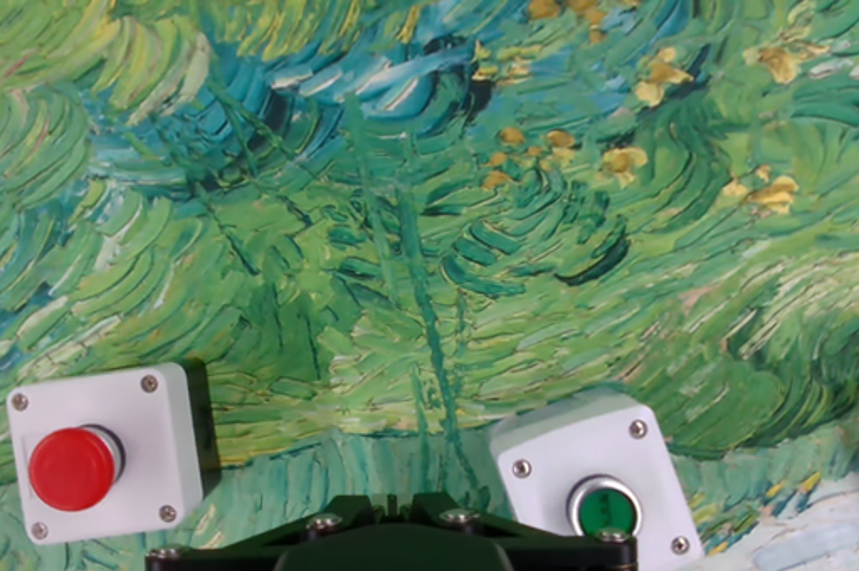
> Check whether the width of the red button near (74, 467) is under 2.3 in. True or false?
True
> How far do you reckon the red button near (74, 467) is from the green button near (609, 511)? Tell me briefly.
Close to 8.8 in.
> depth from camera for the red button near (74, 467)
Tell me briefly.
Somewhere near 12.4 in.
